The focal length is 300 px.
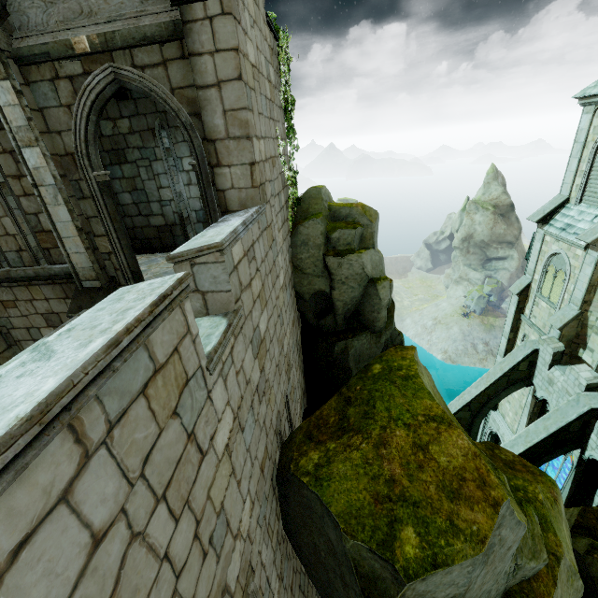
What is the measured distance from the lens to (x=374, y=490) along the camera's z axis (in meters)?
3.91

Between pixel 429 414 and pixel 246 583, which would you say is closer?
pixel 246 583

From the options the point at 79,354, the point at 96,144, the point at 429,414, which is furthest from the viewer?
the point at 96,144

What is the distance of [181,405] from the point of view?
2285 mm

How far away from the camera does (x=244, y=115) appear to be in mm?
4391

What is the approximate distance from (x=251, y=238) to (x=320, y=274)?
392cm

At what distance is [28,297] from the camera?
6.98 meters

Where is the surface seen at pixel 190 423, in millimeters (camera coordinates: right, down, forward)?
(-865, 991, 2375)

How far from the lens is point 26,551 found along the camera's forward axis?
1.13 metres

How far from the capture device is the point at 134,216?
906cm

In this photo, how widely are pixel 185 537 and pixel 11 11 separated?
7.38m

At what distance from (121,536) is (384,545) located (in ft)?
10.1

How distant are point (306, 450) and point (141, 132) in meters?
8.74

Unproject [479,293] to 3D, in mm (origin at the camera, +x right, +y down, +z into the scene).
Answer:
(37925, -1078, 62719)

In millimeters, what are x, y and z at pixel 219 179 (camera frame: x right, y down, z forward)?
(-1293, -1928, 4840)

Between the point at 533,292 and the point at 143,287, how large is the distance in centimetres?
2348

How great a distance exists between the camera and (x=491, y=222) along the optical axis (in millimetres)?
65375

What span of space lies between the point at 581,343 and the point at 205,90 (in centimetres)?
2121

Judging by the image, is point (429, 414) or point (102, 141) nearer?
point (429, 414)

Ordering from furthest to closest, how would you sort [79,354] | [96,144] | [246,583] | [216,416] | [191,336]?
[96,144], [246,583], [216,416], [191,336], [79,354]

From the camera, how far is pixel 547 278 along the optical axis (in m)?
18.4

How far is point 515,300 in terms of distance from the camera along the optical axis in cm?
2034

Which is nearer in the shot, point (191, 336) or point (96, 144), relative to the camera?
point (191, 336)
